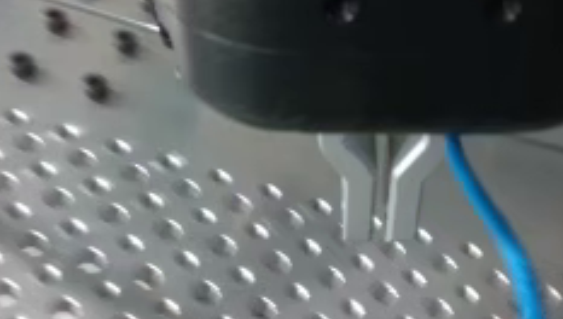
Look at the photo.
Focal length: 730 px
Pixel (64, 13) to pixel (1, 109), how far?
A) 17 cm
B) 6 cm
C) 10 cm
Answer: B
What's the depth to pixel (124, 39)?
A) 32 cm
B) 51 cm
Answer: A
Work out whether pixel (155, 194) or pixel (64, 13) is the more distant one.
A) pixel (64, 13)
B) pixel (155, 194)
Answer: A
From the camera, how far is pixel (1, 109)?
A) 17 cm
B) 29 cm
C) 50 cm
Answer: B
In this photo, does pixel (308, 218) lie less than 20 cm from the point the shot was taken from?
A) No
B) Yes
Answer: A
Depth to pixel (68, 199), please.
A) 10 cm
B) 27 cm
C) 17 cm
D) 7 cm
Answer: B
